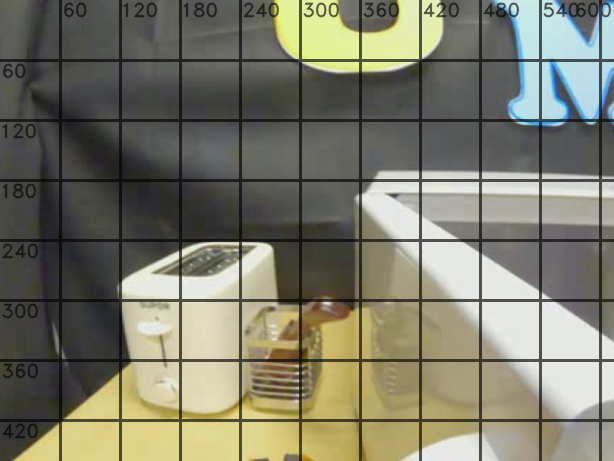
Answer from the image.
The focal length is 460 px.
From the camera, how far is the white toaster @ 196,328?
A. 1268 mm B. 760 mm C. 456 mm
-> C
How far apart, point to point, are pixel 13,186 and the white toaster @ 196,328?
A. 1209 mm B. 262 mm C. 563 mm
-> C
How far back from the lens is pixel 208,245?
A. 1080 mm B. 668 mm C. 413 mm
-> B
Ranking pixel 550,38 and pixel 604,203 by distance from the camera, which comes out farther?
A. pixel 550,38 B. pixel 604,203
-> A
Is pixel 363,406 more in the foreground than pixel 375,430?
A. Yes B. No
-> B
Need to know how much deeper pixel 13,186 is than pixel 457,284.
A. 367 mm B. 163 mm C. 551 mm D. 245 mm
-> C
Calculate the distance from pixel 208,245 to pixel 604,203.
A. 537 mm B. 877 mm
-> A
